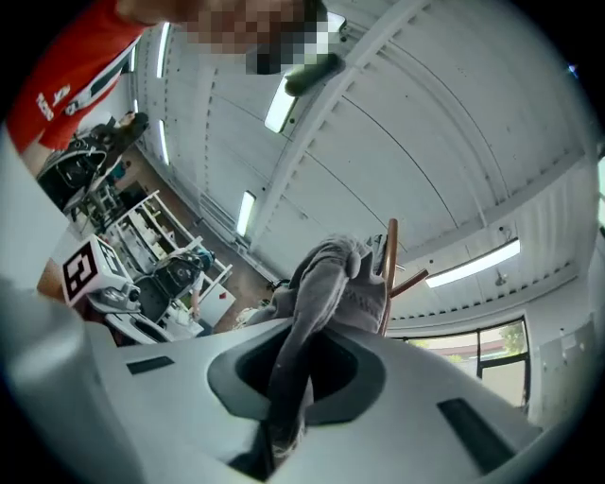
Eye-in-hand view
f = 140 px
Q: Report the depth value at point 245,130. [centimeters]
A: 170.1 cm
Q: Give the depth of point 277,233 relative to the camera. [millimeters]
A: 2877 mm
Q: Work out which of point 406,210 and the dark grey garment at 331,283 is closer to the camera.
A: the dark grey garment at 331,283
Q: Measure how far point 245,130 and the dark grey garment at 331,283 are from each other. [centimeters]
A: 243.9 cm
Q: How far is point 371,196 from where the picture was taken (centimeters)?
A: 152.7 cm
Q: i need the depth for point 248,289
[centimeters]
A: 346.5 cm
